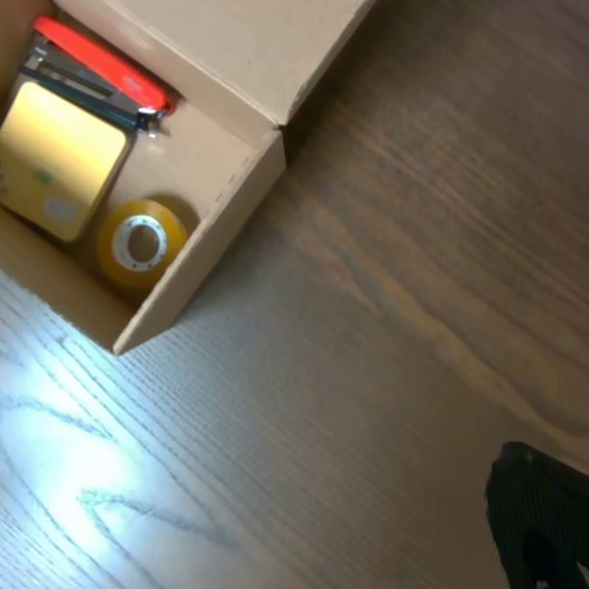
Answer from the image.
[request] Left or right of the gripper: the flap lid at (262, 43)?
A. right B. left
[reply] A
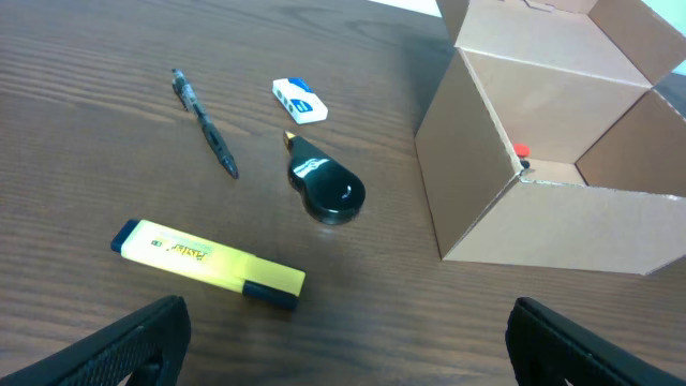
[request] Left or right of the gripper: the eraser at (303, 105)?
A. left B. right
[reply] A
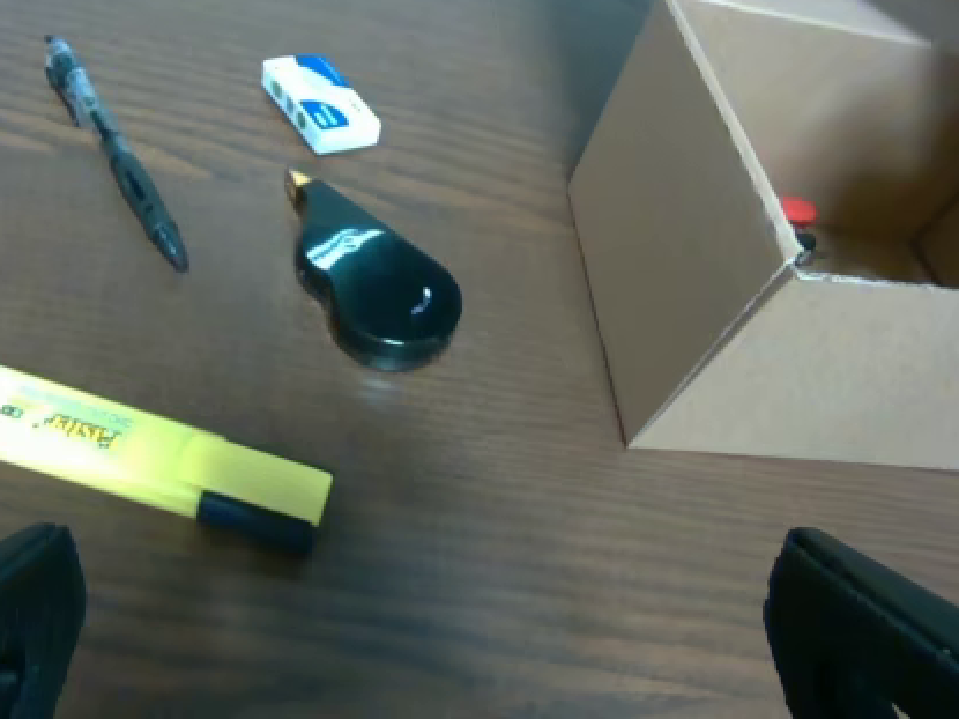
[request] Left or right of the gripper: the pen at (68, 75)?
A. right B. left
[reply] B
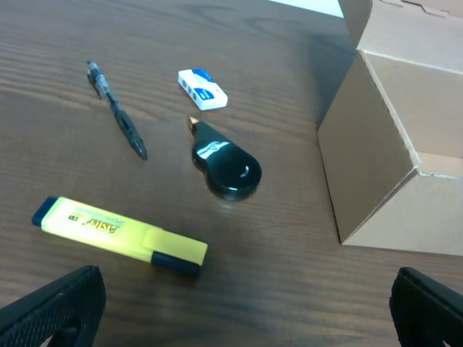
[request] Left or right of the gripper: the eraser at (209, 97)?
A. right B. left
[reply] B
